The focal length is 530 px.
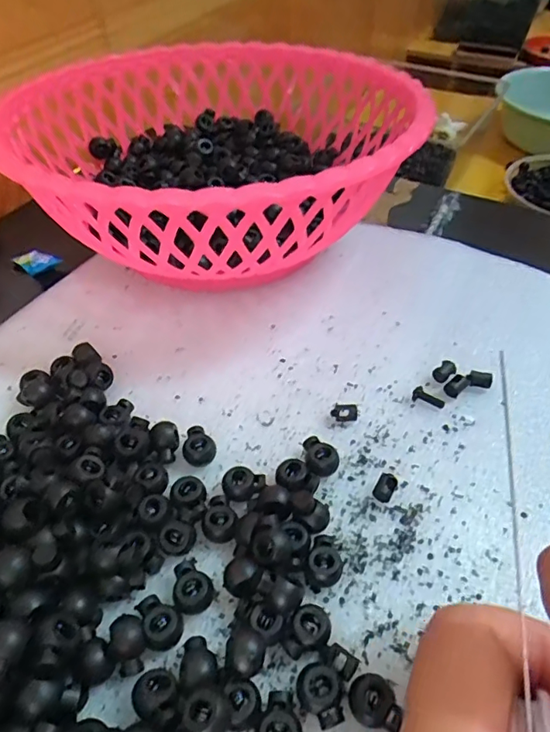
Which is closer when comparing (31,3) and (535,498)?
(535,498)

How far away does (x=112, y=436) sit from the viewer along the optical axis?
283 mm

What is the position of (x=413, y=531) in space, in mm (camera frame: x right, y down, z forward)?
(68, 82, 262)

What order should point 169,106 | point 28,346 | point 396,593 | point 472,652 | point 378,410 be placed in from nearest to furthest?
point 472,652 → point 396,593 → point 378,410 → point 28,346 → point 169,106

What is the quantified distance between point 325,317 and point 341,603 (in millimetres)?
191

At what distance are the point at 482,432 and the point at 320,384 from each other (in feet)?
0.320

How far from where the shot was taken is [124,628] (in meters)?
0.220

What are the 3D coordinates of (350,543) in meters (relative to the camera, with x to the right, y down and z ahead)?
(0.037, 0.087, 0.259)

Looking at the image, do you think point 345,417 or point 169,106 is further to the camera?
point 169,106

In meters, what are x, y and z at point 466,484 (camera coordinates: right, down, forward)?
(0.101, 0.062, 0.278)

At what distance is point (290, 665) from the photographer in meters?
0.222

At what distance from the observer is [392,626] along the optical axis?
0.233 meters

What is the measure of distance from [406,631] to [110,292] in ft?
0.971

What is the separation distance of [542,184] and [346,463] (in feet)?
2.841

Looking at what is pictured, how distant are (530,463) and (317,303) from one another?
0.562 ft

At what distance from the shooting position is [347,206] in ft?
1.050

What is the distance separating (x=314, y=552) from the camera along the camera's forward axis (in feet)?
0.796

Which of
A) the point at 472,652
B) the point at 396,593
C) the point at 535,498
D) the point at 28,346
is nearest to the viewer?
the point at 472,652

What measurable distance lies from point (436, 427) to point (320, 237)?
138mm

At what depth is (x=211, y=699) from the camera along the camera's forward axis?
0.195 meters

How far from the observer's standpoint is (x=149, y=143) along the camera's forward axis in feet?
1.565

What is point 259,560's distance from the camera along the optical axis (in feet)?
0.780

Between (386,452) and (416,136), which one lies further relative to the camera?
(416,136)
